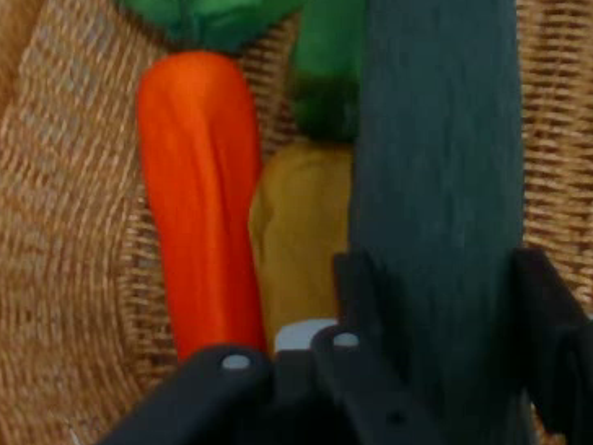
1. How far away from the viewer does the brownish-yellow potato near (298, 237) sit? No need to be exact.
30 cm
2. How far away from the viewer does the orange carrot near (199, 198) sit? No need to be exact.
32 cm
3. How far away from the viewer does the green pepper near (331, 35) sit? No need to be exact.
31 cm
